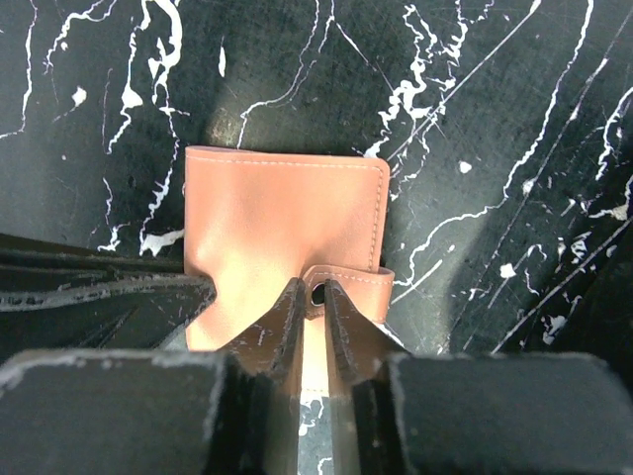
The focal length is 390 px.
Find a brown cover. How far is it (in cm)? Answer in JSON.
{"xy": [271, 218], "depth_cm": 14.5}
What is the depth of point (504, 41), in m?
0.140
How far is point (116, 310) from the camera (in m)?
0.119
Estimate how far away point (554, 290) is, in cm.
16.6
